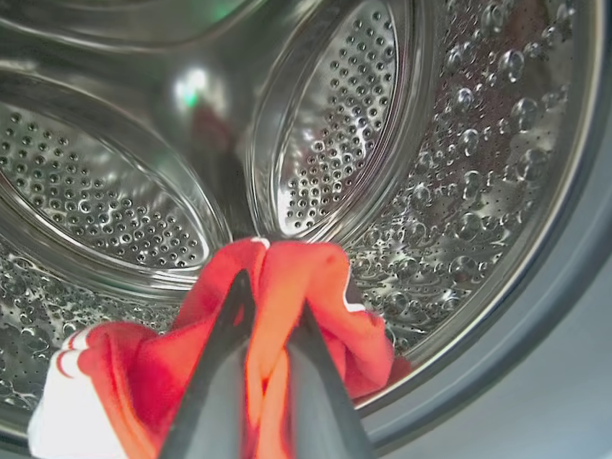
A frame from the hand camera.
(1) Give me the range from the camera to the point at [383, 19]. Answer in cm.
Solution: approx. 35 centimeters
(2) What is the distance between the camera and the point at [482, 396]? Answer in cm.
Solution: approx. 18 centimeters
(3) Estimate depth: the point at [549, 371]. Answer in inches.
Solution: approx. 6 inches
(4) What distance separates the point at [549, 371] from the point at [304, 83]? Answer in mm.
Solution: approx. 310 millimeters
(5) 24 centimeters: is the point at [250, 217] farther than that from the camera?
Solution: yep
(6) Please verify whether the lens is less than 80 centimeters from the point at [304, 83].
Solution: yep
